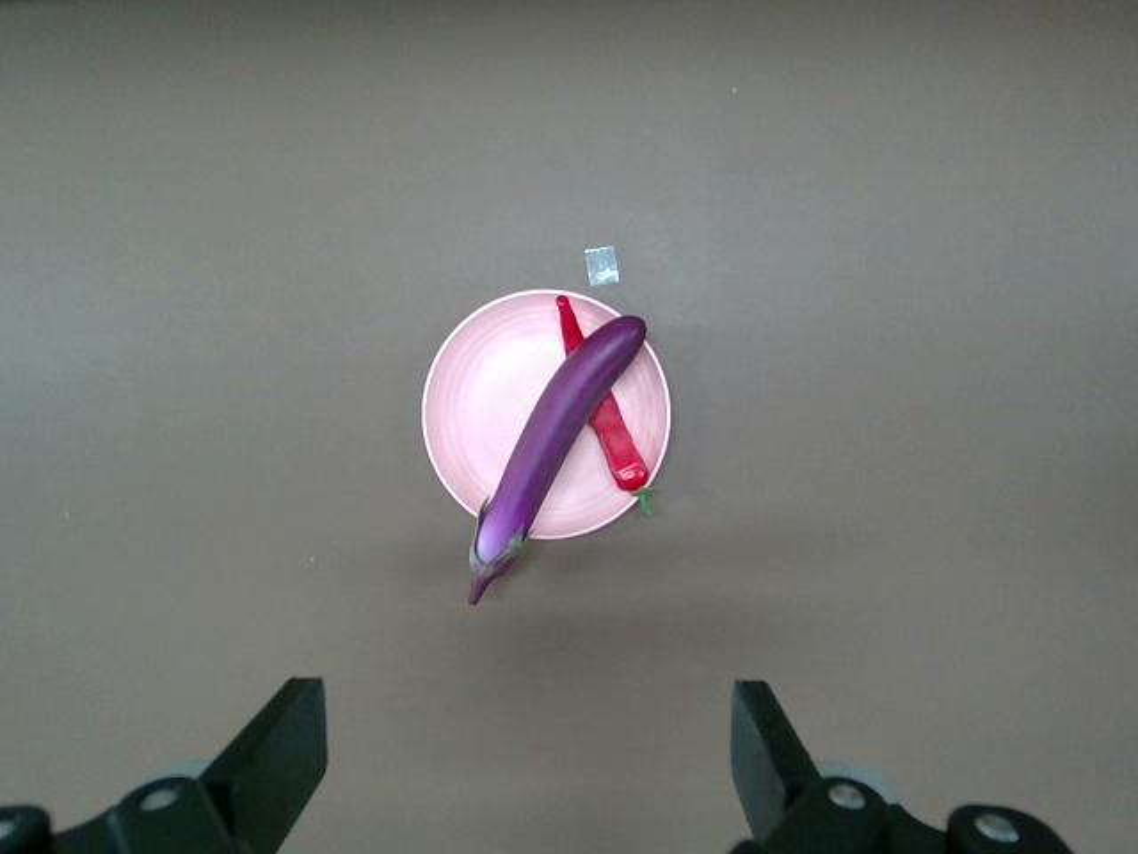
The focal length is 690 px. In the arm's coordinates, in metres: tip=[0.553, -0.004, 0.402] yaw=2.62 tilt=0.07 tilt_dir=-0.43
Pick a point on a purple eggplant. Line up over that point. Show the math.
Purple eggplant: at (594, 365)
Going straight down, the gripper lands at: (596, 465)
Error right in the image ≈ 0.003 m
Error up in the image ≈ 0.080 m
Image right, in the arm's axes = (cos(yaw), sin(yaw)) = (cos(2.62), sin(2.62)) = (-0.867, 0.498)
Image up, in the arm's axes = (-sin(yaw), cos(yaw)) = (-0.498, -0.867)
Move = error right × image right + error up × image up = 0.003 × (-0.867, 0.498) + 0.080 × (-0.498, -0.867) = (-0.042, -0.068) m
New position = tip + move = (0.553, -0.004) + (-0.042, -0.068) = (0.511, -0.072) m
Length of the move = √((-0.042)² + (-0.068)²) = 0.080 m
Lined up already (within 0.02 m)? 0.080 ≥ 0.02, so no
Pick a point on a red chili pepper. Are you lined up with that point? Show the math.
Red chili pepper: at (626, 463)
Going straight down, the gripper lands at: (596, 465)
Error right in the image ≈ 0.025 m
Error up in the image ≈ 0.005 m
Image right, in the arm's axes = (cos(yaw), sin(yaw)) = (cos(2.62), sin(2.62)) = (-0.867, 0.498)
Image up, in the arm's axes = (-sin(yaw), cos(yaw)) = (-0.498, -0.867)
Move = error right × image right + error up × image up = 0.025 × (-0.867, 0.498) + 0.005 × (-0.498, -0.867) = (-0.024, 0.008) m
New position = tip + move = (0.553, -0.004) + (-0.024, 0.008) = (0.529, 0.004) m
Length of the move = √((-0.024)² + 0.008²) = 0.025 m
Lined up (within 0.02 m)? 0.025 ≥ 0.02, so no
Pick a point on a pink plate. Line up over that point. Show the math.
Pink plate: at (495, 363)
Going straight down, the gripper lands at: (596, 465)
Error right in the image ≈ -0.081 m
Error up in the image ≈ 0.084 m
Image right, in the arm's axes = (cos(yaw), sin(yaw)) = (cos(2.62), sin(2.62)) = (-0.867, 0.498)
Image up, in the arm's axes = (-sin(yaw), cos(yaw)) = (-0.498, -0.867)
Move = error right × image right + error up × image up = -0.081 × (-0.867, 0.498) + 0.084 × (-0.498, -0.867) = (0.028, -0.113) m
New position = tip + move = (0.553, -0.004) + (0.028, -0.113) = (0.581, -0.117) m
Length of the move = √(0.028² + (-0.113)²) = 0.116 m
Lined up already (within 0.02 m)? 0.116 ≥ 0.02, so no
